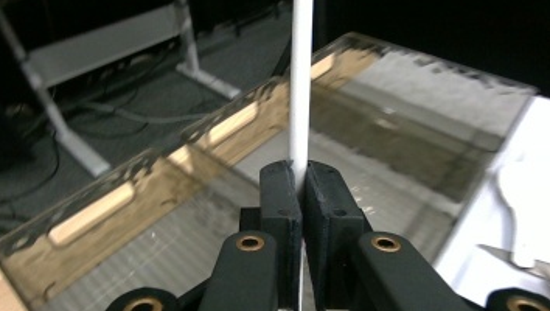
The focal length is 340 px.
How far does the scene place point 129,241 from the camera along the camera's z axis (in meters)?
0.34

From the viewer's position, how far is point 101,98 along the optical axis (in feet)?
5.89

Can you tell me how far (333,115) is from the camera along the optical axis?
419 mm

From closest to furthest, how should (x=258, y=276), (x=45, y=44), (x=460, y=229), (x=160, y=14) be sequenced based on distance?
1. (x=258, y=276)
2. (x=460, y=229)
3. (x=45, y=44)
4. (x=160, y=14)

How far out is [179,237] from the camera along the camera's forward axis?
33.9 cm

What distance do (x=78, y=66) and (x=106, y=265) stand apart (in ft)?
4.84

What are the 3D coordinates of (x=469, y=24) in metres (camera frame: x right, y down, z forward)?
(0.393, -0.265, 0.695)

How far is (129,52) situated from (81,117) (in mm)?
414

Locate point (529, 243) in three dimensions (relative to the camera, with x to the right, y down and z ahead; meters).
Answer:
(0.253, 0.088, 0.337)

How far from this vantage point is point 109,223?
321mm

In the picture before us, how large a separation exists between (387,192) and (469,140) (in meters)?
0.16

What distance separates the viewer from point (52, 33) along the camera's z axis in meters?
1.45

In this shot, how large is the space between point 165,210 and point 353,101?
9.70 inches

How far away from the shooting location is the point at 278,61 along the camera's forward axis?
78.70 inches

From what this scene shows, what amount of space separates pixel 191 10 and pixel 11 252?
2251 millimetres

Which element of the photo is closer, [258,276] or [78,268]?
[258,276]

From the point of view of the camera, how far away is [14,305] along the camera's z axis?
0.29 metres

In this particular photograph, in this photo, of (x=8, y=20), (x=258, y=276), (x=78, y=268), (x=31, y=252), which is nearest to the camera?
(x=258, y=276)

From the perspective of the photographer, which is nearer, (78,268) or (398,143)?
(78,268)

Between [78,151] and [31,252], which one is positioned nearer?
[31,252]

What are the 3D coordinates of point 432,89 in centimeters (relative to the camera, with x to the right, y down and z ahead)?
(22.6, -9.5, 49.2)

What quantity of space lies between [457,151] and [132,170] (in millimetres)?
318

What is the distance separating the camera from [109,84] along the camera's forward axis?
188.6 centimetres
